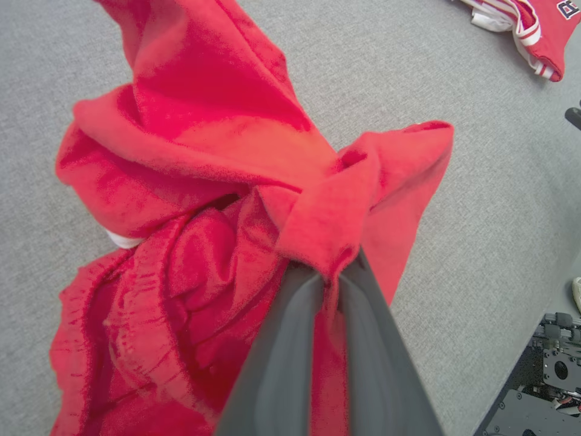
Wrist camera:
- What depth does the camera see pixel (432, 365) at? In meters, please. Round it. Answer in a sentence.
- From the look of it, pixel (432, 365) is 0.17 metres from the camera.
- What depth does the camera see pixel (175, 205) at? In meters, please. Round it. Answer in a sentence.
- From the look of it, pixel (175, 205) is 0.13 metres from the camera.
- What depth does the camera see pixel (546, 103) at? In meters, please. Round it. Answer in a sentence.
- From the look of it, pixel (546, 103) is 0.26 metres from the camera.
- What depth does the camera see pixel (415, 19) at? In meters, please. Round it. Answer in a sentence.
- From the look of it, pixel (415, 19) is 0.27 metres from the camera.
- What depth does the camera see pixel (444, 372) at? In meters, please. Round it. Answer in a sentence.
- From the look of it, pixel (444, 372) is 0.17 metres from the camera.
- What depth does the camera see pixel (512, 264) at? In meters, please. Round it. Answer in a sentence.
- From the look of it, pixel (512, 264) is 0.20 metres from the camera.
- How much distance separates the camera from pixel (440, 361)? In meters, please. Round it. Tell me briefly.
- From the lens, pixel (440, 361) is about 0.17 metres away.
